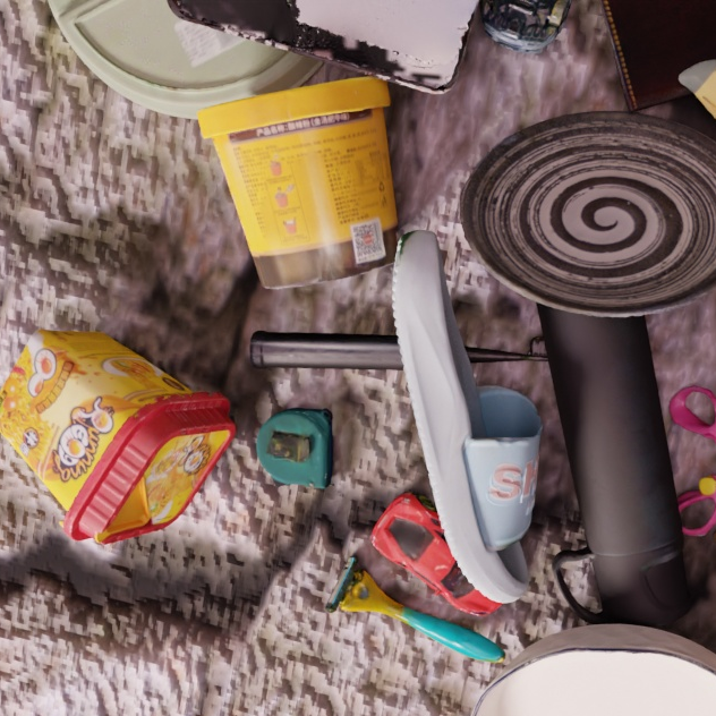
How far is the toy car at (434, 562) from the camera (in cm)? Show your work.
Edge pixels: (398, 496), (482, 615)
Physical span parallel to the image plane: about 10.3 cm
Apparent span = sqrt((482 - 398)^2 + (615 - 496)^2) = 146 px
Focal length: about 1040 px
Depth = focal length * physical span / apparent span = 1040 * 10.3 / 146 = 73.4 cm
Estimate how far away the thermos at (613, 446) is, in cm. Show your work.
Edge pixels: (587, 315), (630, 624)
Physical span parallel to the image plane: about 20.3 cm
Apparent span = sqrt((630 - 587)^2 + (624 - 315)^2) = 312 px
Depth = focal length * physical span / apparent span = 1040 * 20.3 / 312 = 67.7 cm
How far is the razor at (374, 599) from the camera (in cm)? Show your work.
Edge pixels: (338, 582), (499, 662)
Physical span parallel to the image plane: about 12.8 cm
Apparent span = sqrt((499 - 338)^2 + (662 - 582)^2) = 180 px
Depth = focal length * physical span / apparent span = 1040 * 12.8 / 180 = 74.0 cm
